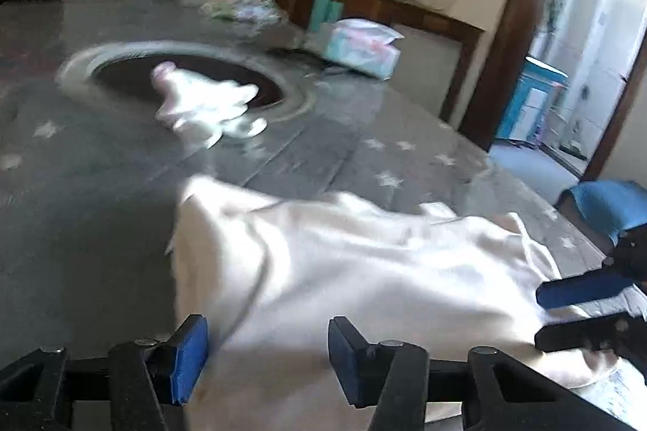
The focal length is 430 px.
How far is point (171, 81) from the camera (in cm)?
35.6
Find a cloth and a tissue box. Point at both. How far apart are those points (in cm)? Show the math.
Cloth: pixel (200, 108), depth ≈ 36.3 cm
Tissue box: pixel (356, 43), depth ≈ 62.5 cm
Gap in the image plane ≈ 27.1 cm
Depth gap = 62.5 - 36.3 = 26.2 cm
Straight-line distance = √(gap in the image plane² + depth gap²) = √(27.1² + 26.2²) = 37.7 cm
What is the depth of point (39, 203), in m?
0.243
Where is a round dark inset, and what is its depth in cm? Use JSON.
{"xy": [123, 74], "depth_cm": 46.1}
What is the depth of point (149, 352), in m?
0.098
